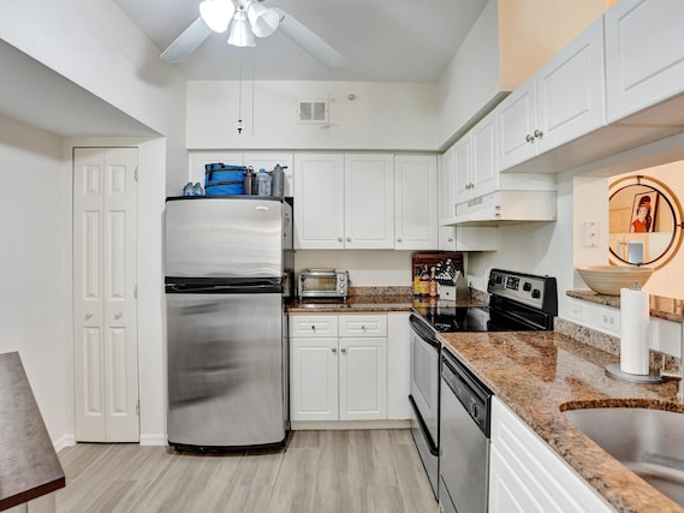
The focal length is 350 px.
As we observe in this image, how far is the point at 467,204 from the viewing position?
2382 millimetres

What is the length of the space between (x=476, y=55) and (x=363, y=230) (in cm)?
148

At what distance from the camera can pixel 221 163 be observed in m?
2.72

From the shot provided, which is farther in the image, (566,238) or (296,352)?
(296,352)

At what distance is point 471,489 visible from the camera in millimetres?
1393

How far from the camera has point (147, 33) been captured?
2309mm

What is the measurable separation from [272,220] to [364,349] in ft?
3.91

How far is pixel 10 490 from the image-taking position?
80 centimetres

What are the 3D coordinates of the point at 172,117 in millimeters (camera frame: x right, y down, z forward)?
(-1276, -1052, 2706)

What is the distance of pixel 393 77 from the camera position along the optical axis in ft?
9.44

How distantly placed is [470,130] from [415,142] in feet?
2.23

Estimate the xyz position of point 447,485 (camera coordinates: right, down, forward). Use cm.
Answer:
(52, 112, 170)

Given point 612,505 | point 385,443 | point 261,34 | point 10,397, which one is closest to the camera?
point 612,505

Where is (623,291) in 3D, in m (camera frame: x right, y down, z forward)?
(0.99, 0.12, 1.21)

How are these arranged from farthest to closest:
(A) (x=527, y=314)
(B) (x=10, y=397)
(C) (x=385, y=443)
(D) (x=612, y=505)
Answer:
(C) (x=385, y=443) → (A) (x=527, y=314) → (B) (x=10, y=397) → (D) (x=612, y=505)

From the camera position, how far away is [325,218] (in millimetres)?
3010

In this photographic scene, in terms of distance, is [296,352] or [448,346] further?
[296,352]

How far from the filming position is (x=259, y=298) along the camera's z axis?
2424 millimetres

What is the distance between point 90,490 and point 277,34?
9.92 ft

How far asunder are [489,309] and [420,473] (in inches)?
47.2

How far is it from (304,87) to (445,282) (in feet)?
6.63

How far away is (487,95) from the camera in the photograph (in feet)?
6.40

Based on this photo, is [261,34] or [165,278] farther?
[165,278]
